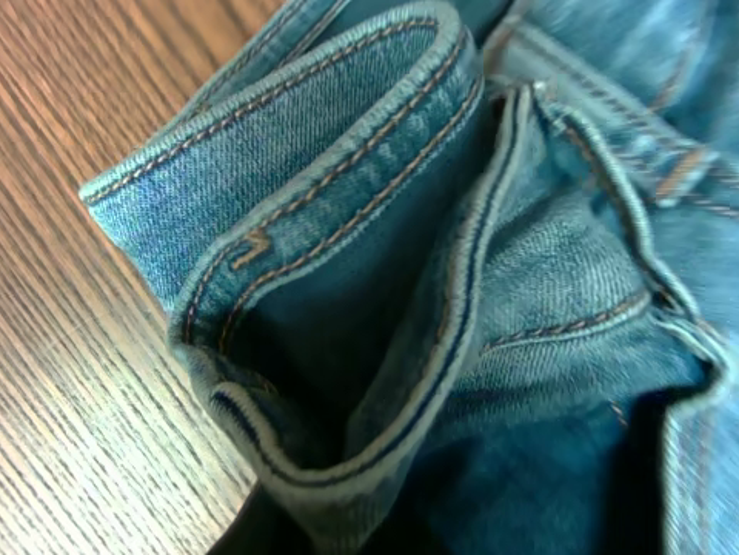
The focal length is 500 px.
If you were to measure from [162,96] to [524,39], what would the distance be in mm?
86

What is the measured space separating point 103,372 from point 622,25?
0.498 feet

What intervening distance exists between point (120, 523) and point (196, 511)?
21 millimetres

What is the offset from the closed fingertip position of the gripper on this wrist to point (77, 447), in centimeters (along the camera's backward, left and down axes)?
(-3.2, 7.0, 1.1)

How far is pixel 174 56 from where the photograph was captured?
0.375 ft

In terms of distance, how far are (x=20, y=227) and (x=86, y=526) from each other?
0.268 feet

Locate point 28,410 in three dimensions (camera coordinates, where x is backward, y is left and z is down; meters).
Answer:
(-0.125, 0.090, 0.035)

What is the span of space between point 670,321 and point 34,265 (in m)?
0.159

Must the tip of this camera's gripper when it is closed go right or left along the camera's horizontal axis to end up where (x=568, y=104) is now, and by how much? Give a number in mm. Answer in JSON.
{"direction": "right", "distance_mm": 54}

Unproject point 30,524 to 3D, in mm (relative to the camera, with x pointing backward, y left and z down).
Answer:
(-130, 93, 68)

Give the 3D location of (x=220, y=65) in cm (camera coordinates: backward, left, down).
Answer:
(-11.5, 3.5, -5.0)

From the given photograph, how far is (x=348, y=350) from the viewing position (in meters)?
0.105

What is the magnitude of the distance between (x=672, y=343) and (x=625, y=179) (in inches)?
1.64

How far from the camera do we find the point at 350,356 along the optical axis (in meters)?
0.106

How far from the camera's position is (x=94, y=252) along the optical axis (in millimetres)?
120

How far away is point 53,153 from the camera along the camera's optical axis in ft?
0.382

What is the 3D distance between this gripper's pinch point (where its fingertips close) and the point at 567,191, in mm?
79

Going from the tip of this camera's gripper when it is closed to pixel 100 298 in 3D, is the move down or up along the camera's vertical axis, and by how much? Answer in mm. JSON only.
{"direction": "up", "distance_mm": 29}

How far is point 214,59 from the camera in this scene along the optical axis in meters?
0.115

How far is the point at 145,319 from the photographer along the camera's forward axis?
12.3 centimetres

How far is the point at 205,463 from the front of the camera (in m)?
0.129

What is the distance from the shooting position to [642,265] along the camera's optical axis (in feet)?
0.415
